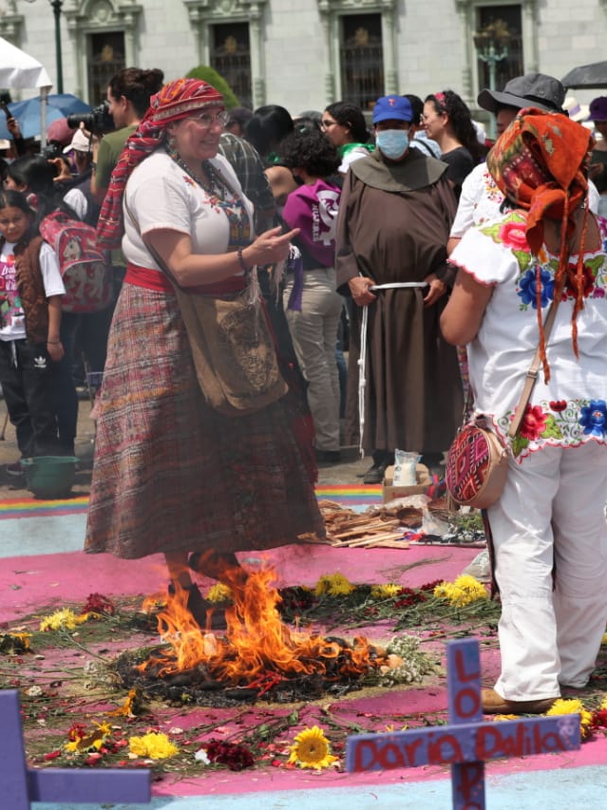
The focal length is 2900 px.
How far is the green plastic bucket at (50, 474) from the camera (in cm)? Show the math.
Edge pixels: (23, 473), (76, 473)
Actual size ≈ 30.0 cm
Size in pixels = 76 - 23 = 53 px
Distance from the camera = focal length * actual size / size in pixels = 2900 * 30.0 / 53 = 1641.5 cm
